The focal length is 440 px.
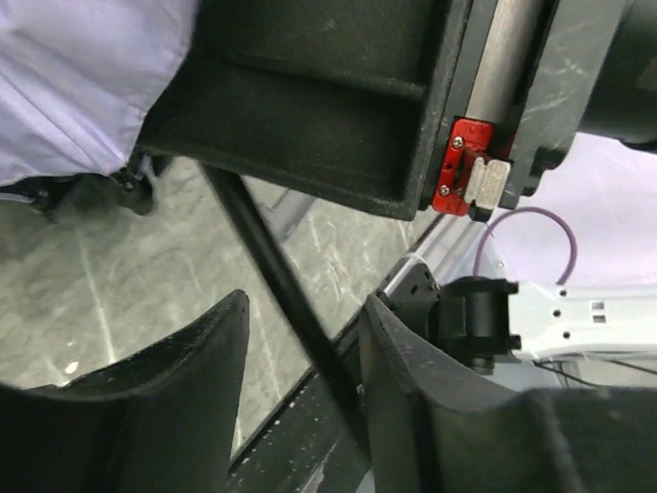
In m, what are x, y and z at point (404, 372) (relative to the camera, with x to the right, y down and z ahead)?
(0.014, 0.024, 0.083)

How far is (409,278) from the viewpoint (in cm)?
53.8

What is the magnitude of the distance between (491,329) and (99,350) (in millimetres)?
307

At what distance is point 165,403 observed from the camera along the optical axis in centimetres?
7.3

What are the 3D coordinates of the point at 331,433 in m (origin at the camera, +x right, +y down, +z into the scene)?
(0.002, 0.177, 0.417)

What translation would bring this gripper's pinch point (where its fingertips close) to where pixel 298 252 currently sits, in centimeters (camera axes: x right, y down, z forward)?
(-2.2, -1.3, 28.9)

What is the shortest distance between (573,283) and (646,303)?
1.197 feet

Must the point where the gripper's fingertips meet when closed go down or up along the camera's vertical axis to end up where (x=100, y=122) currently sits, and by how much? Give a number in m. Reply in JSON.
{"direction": "up", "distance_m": 0.045}

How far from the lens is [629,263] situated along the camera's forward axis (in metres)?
0.610

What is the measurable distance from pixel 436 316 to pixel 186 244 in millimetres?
246

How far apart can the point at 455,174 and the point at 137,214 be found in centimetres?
30.1

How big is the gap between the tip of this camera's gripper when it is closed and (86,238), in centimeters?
22.9

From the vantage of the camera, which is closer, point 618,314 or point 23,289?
point 23,289

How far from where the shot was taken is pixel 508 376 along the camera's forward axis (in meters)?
0.664

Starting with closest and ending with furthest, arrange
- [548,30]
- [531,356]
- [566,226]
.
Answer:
[548,30], [531,356], [566,226]

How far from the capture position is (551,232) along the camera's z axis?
65.6 centimetres

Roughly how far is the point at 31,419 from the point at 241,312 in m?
0.090

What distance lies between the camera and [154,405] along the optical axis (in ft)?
0.223

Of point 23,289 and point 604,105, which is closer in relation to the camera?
point 604,105

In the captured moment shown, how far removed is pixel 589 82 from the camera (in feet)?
0.237

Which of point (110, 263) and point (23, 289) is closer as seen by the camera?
point (23, 289)

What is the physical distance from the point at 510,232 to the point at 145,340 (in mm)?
570

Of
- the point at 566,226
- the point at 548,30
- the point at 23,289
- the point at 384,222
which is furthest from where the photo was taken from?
the point at 566,226

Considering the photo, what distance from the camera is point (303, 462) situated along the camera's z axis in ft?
1.285

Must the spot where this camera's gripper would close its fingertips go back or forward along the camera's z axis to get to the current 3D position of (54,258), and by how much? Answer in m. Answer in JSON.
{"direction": "forward", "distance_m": 0.145}

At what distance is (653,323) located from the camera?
329mm

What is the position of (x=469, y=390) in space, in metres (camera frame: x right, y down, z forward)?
(0.023, 0.023, 0.072)
